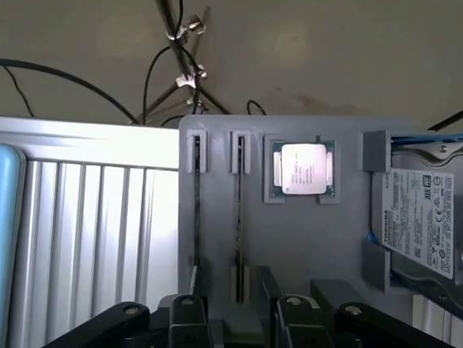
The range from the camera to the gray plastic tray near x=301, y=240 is 0.285 m.
